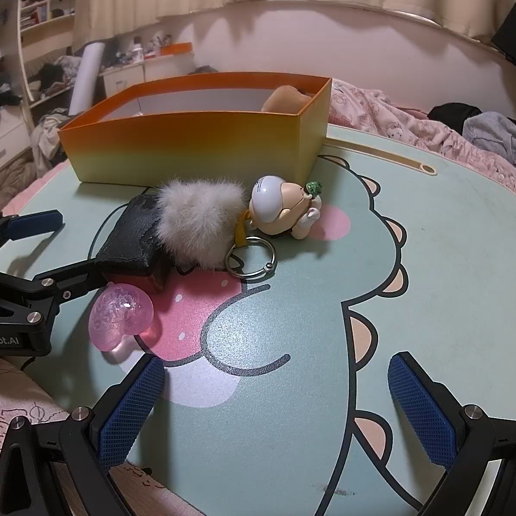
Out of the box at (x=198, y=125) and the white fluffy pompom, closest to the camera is the white fluffy pompom.
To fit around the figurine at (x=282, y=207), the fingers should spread 1.5 inches.
